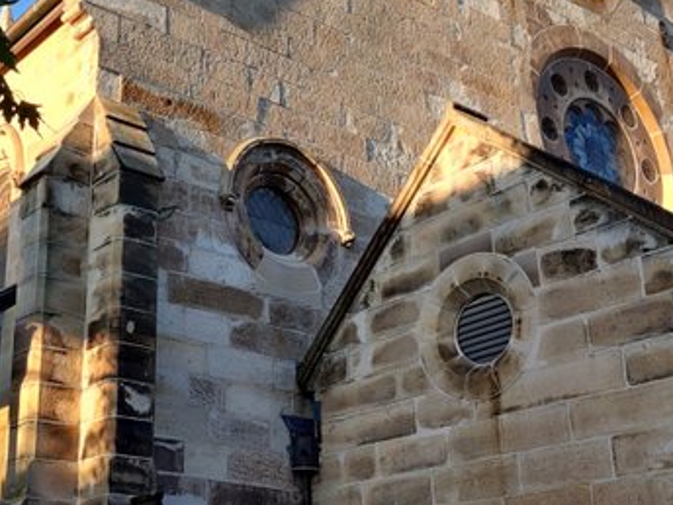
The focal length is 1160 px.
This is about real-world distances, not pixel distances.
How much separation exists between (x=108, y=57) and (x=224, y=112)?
1.43m

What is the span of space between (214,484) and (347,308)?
2.01 m

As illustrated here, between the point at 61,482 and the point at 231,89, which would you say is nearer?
the point at 61,482

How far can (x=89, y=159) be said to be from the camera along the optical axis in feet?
34.6

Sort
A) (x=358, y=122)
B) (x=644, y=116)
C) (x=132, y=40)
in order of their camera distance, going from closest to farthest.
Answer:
(x=132, y=40) → (x=358, y=122) → (x=644, y=116)

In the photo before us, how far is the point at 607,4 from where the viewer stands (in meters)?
17.9

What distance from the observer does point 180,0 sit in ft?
38.6

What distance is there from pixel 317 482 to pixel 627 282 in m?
3.59

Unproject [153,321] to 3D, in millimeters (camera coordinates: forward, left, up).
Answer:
(10031, 1595, -608)

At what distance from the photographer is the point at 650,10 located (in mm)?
18613

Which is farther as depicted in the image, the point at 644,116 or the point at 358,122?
the point at 644,116

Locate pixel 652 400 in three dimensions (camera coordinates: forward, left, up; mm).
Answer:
(8256, -2126, -1003)

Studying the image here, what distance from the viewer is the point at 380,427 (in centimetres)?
1025

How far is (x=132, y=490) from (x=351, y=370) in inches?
92.7

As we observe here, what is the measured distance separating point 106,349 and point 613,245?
13.6 ft

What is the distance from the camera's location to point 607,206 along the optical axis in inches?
348

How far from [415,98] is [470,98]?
42.2 inches

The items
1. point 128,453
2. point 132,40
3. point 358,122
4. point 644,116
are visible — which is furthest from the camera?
point 644,116

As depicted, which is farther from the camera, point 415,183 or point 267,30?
point 267,30

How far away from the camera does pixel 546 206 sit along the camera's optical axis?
926cm

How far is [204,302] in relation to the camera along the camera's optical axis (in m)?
10.8

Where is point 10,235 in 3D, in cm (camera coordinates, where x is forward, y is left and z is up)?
(1136, 327, 17)

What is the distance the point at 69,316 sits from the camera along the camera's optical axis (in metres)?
9.97
